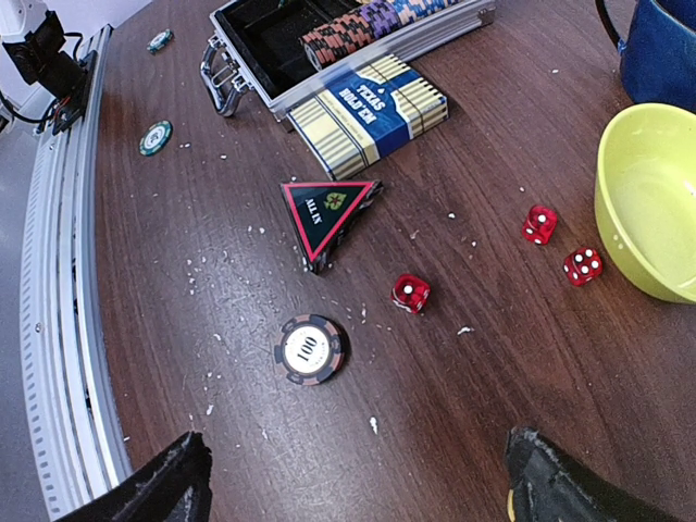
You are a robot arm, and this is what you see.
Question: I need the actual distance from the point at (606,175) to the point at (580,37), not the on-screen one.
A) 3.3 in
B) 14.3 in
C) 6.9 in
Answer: C

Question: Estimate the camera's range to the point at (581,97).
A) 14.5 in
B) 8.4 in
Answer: B

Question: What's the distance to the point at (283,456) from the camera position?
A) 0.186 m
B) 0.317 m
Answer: A

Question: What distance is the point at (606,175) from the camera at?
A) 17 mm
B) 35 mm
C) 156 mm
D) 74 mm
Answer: C

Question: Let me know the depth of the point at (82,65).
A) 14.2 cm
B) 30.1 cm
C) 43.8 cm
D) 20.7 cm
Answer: C

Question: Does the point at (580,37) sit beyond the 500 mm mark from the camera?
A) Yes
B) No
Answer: B

